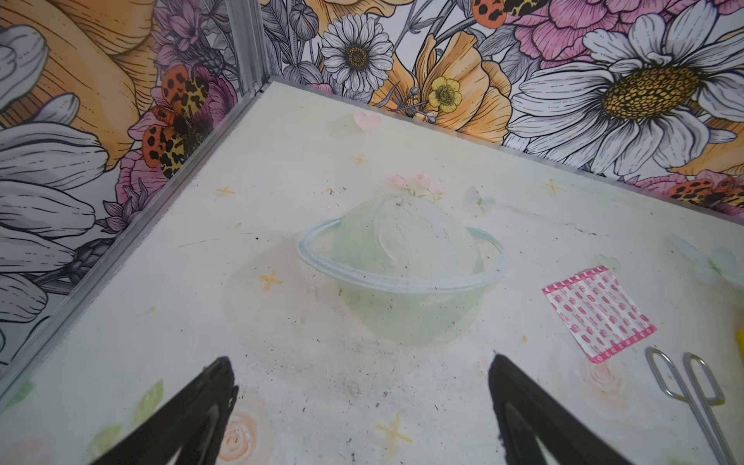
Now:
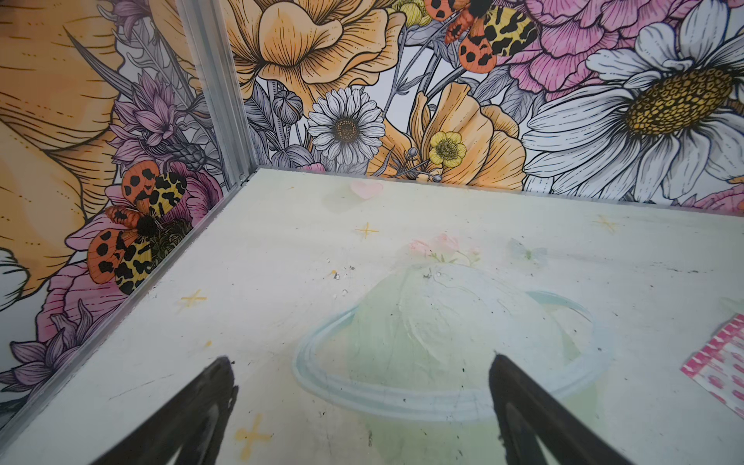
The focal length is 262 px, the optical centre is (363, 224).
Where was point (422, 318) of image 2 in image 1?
[388, 232]
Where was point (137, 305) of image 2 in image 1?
[184, 190]
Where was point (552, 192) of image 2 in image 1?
[526, 151]
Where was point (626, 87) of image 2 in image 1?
[610, 70]
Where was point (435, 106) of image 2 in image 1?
[442, 51]
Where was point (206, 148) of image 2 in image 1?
[225, 53]
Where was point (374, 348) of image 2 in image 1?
[351, 245]
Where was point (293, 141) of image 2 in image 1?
[306, 57]
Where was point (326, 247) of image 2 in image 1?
[326, 168]
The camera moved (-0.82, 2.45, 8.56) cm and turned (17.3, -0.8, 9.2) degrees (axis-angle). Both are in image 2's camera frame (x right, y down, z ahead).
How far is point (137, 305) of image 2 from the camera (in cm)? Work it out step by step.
In image 1: (184, 190)
Lens distortion: small
With the camera's turn undone = (184, 190) rotated by (-17.3, 0.8, -9.2) degrees = (189, 299)
Shift in x = 189 - 137 = 52 px
Pixels from centre = 189 - 363 = -174 px
Depth = (focal length * move right - pixels from centre * move ahead) / shift = (262 * (-0.82) - (-174) * 8.56) / 52 = (-214.84 - (-1489.44)) / 52 = 1274.6 / 52 = 24.5 cm
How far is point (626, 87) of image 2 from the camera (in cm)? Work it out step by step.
In image 1: (610, 70)
Lens distortion: small, but non-square pixels can throw off triangulation
Depth ~ 34.2 cm
